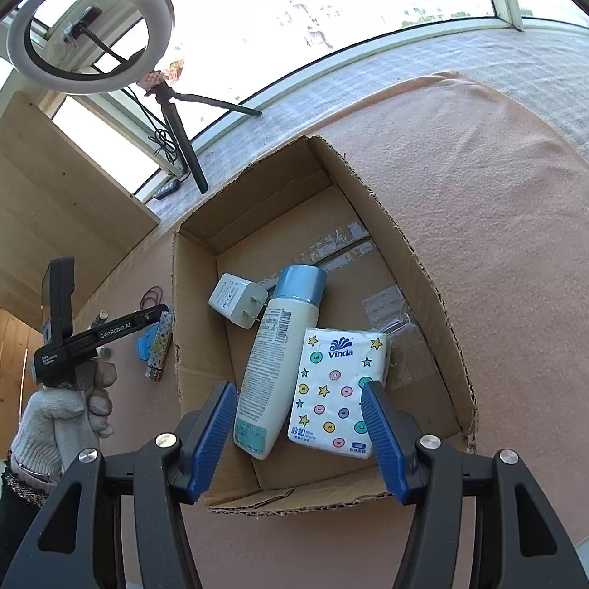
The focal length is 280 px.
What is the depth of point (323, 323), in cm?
21.3
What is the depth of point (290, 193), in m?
0.257
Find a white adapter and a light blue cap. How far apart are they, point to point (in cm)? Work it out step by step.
White adapter: at (239, 299), depth ≈ 21.3 cm
Light blue cap: at (299, 281), depth ≈ 20.0 cm
Difference across the image ≈ 4.8 cm
Depth difference = 21.3 - 20.0 = 1.3 cm
Straight-line distance = √(difference across the image² + depth difference²) = √(4.8² + 1.3²) = 5.0 cm
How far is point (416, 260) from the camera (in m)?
0.130
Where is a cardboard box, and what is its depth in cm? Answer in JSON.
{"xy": [296, 205], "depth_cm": 26.7}
